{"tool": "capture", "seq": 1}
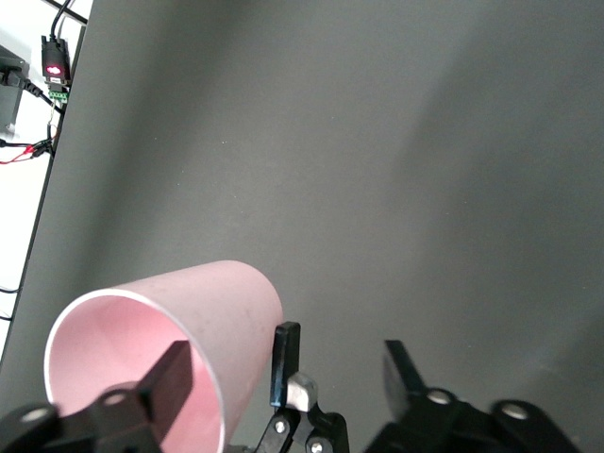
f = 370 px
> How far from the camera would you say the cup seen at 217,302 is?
Approximately 5.7 inches.
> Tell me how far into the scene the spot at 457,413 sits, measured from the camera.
It's about 4.0 inches away.
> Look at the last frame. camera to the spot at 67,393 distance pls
Looks like 5.9 inches.
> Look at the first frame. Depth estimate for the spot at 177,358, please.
5.4 inches, roughly.
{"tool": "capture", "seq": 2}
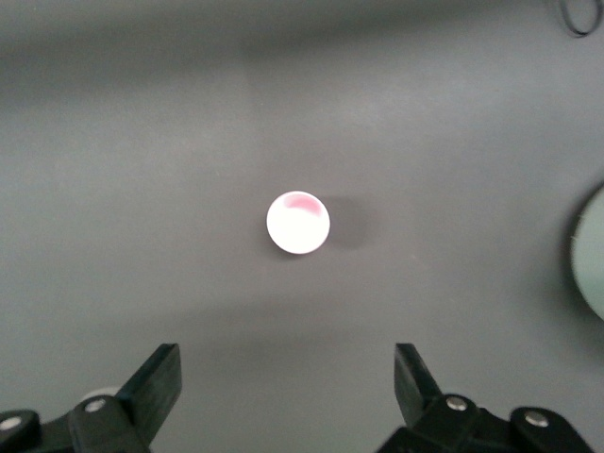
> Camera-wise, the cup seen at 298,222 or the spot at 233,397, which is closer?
The cup seen at 298,222 is nearer.
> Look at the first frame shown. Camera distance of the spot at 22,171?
Looks like 23.6 inches.
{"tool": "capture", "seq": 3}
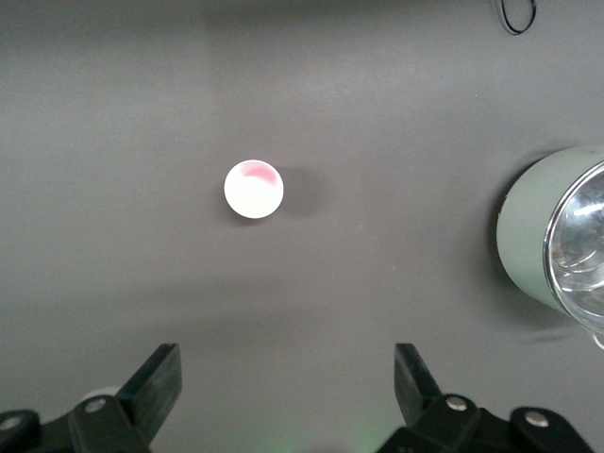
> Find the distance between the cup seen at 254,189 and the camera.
Looks like 20.4 inches.
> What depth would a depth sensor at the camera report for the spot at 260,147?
21.9 inches or so.
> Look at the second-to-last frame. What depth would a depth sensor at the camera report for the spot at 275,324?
About 22.2 inches.
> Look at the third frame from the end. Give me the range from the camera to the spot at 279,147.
I'd estimate 20.6 inches.
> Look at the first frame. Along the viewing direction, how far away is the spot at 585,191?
Close to 18.8 inches.
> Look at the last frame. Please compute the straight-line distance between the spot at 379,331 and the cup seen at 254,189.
Somewhere around 12.5 inches.
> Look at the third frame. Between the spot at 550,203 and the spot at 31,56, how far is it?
It's about 29.2 inches.
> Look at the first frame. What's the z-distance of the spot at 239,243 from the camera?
22.8 inches from the camera.
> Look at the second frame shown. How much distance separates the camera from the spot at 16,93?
Estimated at 21.7 inches.
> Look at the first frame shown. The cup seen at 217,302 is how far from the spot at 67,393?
Just about 3.0 inches.
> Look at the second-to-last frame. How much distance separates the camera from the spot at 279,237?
Approximately 19.3 inches.
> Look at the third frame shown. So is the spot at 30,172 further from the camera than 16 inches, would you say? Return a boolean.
true
